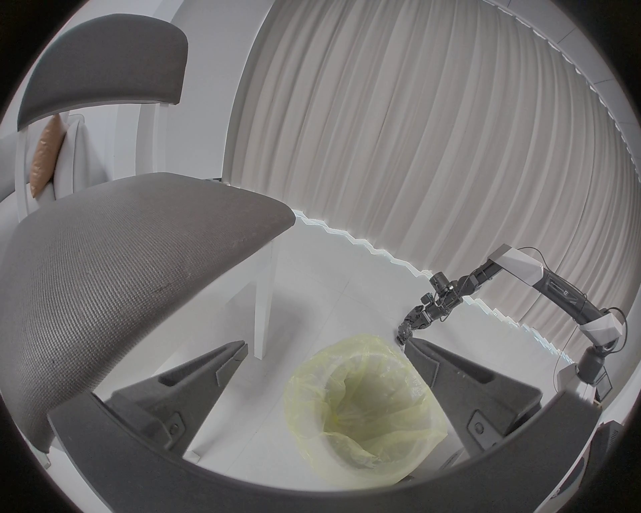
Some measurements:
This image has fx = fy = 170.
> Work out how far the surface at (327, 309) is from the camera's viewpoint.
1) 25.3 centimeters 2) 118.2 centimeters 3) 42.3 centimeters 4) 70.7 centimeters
4)
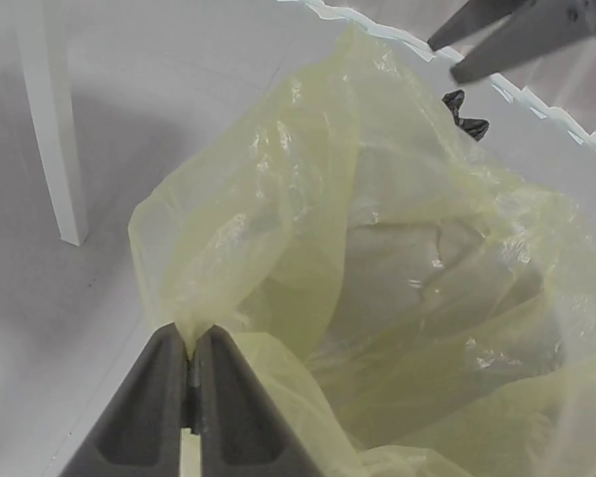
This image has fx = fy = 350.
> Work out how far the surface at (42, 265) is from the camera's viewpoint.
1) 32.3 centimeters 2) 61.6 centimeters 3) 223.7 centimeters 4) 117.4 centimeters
1)
